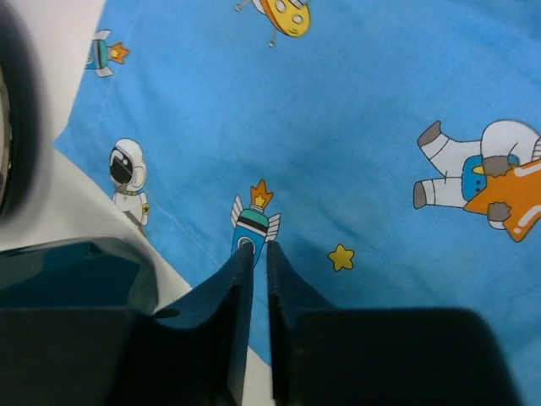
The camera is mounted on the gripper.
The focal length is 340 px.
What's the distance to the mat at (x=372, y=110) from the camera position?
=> Estimated at 14.0 centimetres.
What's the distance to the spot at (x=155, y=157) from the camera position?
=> Estimated at 19.9 centimetres.
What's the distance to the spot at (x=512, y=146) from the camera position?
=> Estimated at 12.0 centimetres.
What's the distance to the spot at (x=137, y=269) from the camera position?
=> Estimated at 20.5 centimetres.
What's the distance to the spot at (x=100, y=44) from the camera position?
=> Estimated at 20.5 centimetres.
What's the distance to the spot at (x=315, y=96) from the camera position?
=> Estimated at 15.0 centimetres.
